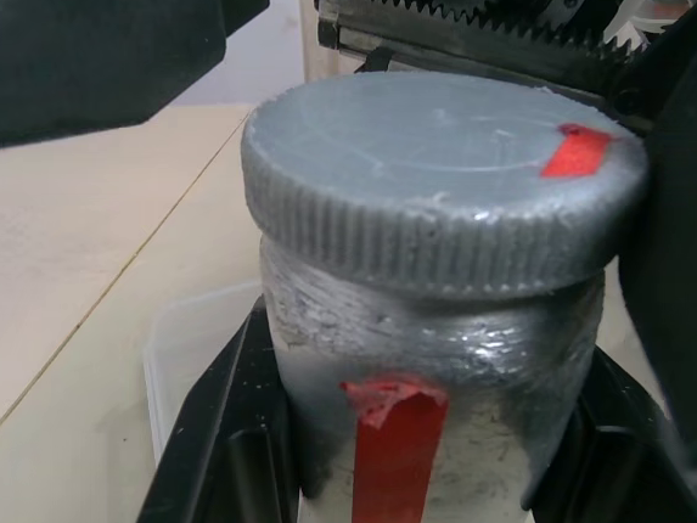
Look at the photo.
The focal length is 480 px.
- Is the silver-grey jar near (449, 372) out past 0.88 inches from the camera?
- Yes.
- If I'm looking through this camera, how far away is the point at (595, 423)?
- 2 inches.
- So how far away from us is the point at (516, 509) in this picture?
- 3 inches.
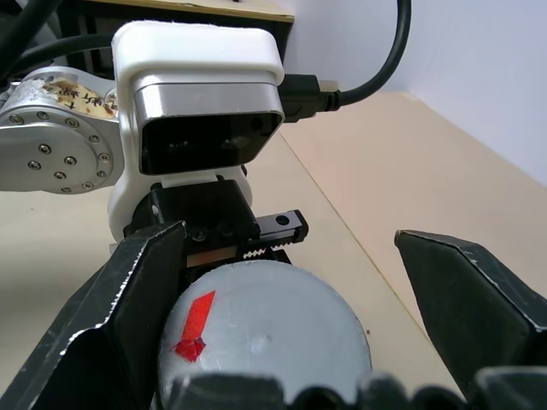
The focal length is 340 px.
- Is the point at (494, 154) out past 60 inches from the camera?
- No.
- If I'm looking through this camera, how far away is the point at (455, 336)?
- 3 inches.
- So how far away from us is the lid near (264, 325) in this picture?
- 3 inches.
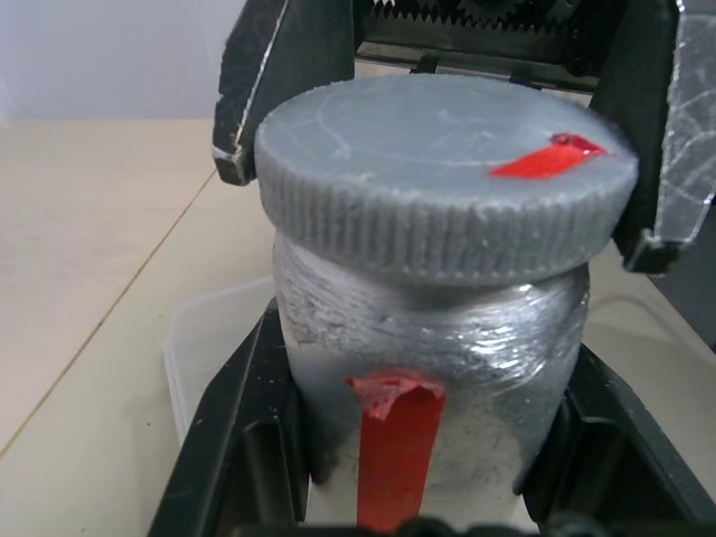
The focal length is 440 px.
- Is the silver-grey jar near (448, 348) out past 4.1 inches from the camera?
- No.
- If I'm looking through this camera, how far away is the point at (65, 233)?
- 15 inches.
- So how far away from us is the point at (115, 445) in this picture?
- 8 inches.
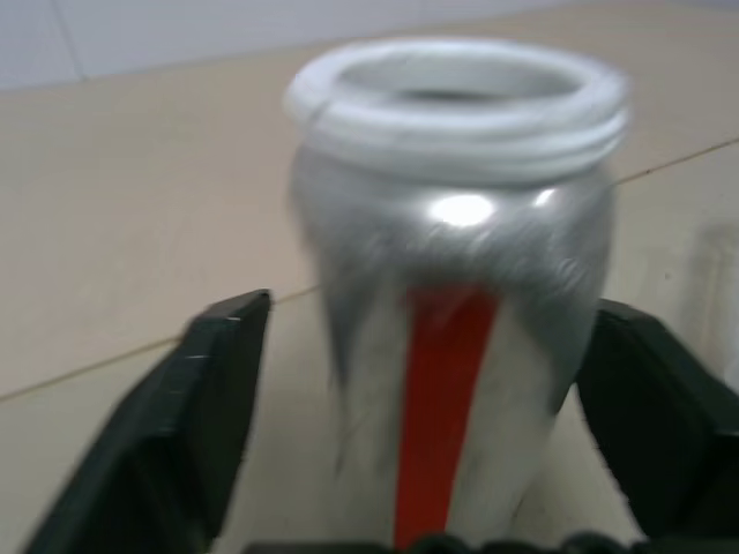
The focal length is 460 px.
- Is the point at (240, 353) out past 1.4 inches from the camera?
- Yes.
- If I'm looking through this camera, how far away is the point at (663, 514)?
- 3 inches.
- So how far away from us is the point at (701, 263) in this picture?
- 7 inches.
